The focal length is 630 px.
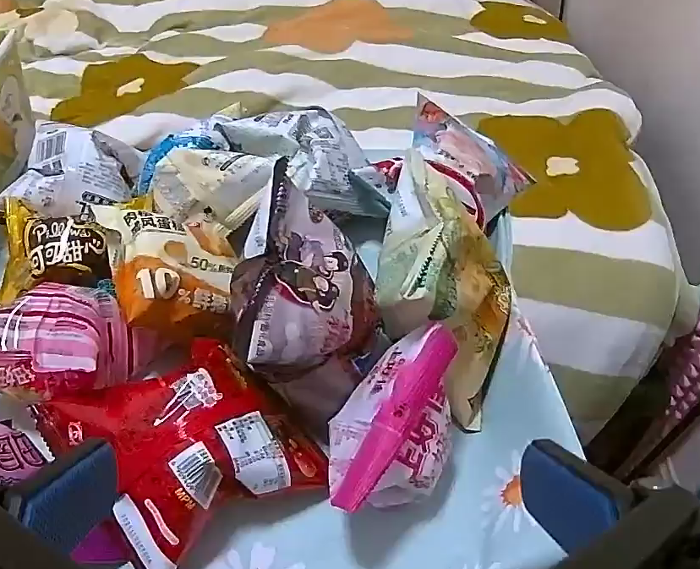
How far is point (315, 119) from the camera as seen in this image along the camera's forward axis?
1.487 ft

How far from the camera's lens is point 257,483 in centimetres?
29.3

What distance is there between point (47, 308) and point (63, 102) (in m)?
0.766

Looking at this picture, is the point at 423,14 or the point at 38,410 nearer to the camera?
the point at 38,410

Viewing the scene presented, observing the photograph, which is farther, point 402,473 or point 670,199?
point 670,199

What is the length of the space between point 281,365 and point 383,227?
0.205m

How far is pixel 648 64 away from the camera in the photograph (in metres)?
1.071

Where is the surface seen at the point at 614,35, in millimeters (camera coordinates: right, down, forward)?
(576, -538, 1201)

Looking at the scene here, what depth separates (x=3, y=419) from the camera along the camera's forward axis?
0.345 metres

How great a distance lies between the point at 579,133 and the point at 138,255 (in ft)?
2.348

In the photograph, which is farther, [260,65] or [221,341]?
[260,65]

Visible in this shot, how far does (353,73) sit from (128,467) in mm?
840

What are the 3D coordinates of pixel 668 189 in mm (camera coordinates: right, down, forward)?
(589, -176, 1049)

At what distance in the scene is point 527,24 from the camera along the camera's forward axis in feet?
3.773

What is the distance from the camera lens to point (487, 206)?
440 mm

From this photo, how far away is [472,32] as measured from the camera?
3.642 feet

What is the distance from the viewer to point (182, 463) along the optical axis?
276 millimetres

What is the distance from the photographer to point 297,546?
300 mm

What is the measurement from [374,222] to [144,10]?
3.135 ft

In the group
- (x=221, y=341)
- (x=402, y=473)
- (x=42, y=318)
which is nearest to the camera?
(x=402, y=473)

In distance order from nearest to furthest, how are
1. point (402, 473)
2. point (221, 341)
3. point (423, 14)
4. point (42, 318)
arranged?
1. point (402, 473)
2. point (42, 318)
3. point (221, 341)
4. point (423, 14)

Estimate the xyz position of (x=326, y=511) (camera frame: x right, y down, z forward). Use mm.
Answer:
(-11, 118, 314)

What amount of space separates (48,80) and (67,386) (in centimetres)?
88.6
